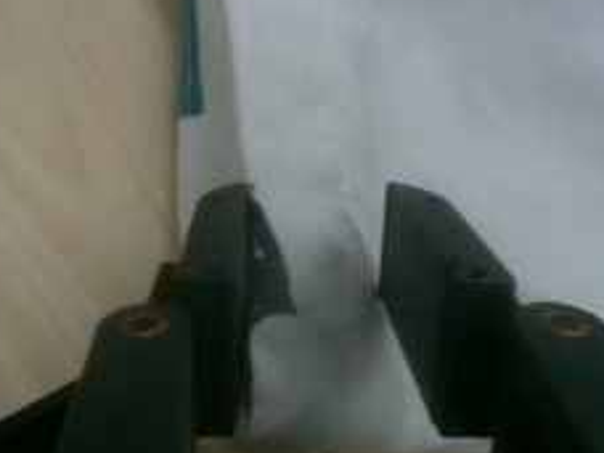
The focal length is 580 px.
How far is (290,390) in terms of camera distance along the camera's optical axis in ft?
0.33

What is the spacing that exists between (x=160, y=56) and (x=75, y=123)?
0.03m

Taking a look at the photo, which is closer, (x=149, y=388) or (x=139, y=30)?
(x=149, y=388)

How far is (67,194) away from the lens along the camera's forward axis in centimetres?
12.2

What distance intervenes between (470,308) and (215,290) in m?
0.03

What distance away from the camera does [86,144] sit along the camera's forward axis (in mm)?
127

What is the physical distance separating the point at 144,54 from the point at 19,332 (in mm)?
71

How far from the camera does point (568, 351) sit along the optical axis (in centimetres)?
6.6

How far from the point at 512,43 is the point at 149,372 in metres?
0.15

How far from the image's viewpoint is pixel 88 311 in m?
0.12

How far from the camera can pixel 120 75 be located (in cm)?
13.4

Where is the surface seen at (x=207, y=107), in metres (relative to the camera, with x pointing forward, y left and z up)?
(0.124, 0.021, 0.026)

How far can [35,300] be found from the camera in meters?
0.11

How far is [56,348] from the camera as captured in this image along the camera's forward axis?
0.11 meters

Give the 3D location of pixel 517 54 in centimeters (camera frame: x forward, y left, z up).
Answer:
(16.5, -6.1, 4.9)

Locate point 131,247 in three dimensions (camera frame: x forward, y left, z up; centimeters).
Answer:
(12.4, 3.7, -0.5)

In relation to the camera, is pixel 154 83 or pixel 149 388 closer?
pixel 149 388

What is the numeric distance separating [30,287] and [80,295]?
0.40 inches

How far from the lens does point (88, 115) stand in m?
0.13
